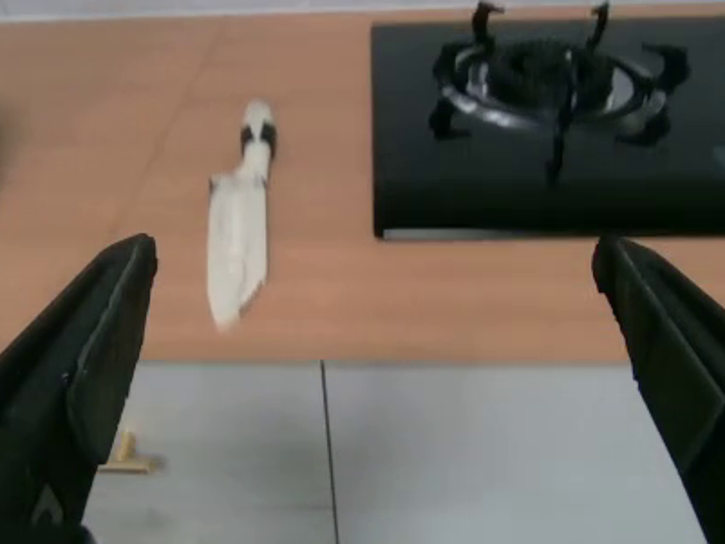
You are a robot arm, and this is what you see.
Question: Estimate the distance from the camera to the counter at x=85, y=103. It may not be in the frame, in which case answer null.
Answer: 22.6 in

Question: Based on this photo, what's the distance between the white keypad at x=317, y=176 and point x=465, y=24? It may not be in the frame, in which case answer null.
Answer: null

